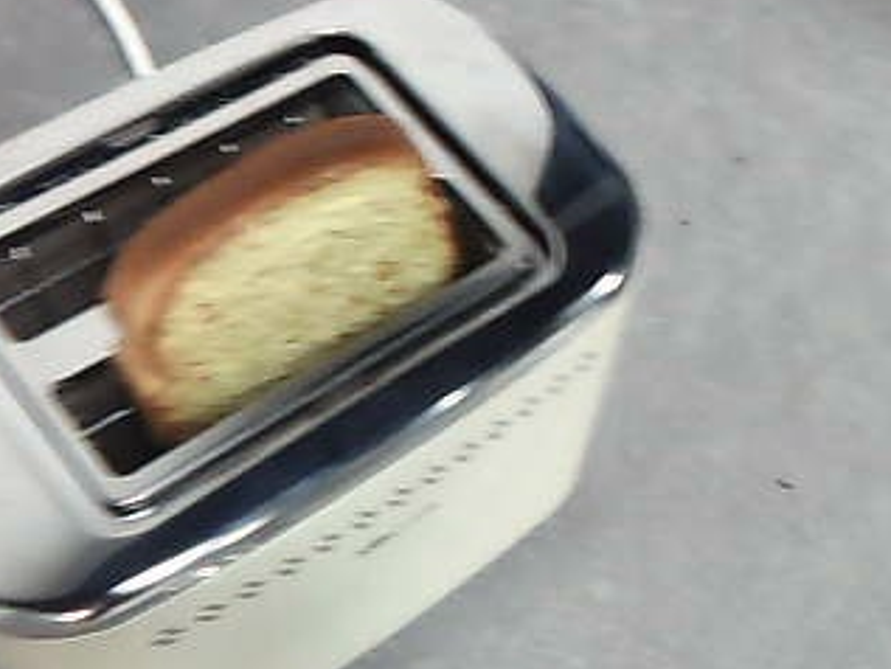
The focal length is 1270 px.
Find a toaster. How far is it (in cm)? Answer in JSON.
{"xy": [153, 597], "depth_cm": 33.8}
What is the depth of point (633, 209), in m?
0.409
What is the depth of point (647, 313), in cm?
61.2
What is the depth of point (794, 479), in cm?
58.2
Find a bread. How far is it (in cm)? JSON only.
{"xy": [296, 248], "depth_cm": 34.2}
